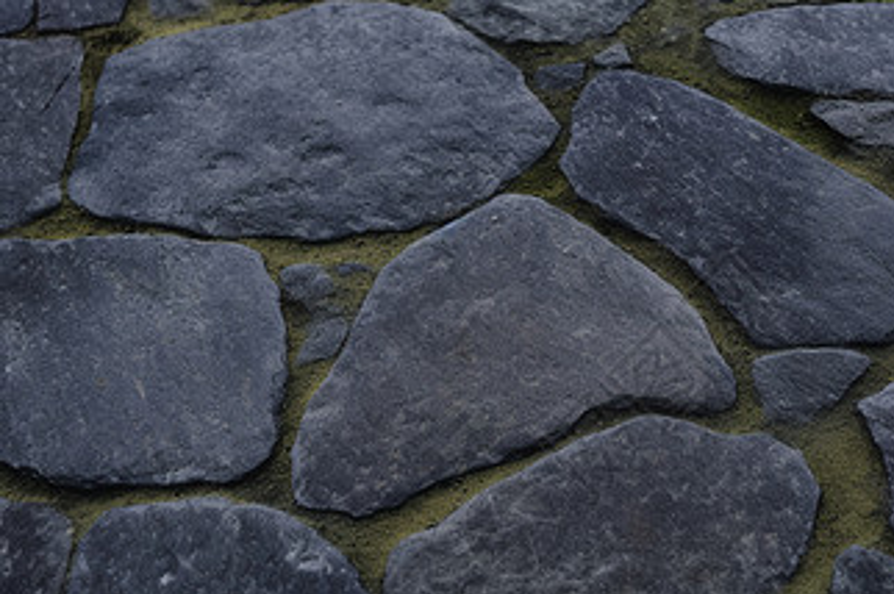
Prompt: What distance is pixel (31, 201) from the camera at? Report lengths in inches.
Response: The depth is 66.2 inches.

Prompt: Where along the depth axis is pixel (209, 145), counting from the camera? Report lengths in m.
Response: Looks like 1.700 metres.

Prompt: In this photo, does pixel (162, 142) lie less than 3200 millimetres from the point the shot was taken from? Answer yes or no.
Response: Yes

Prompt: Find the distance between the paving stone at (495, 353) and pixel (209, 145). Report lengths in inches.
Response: Somewhere around 15.9 inches.

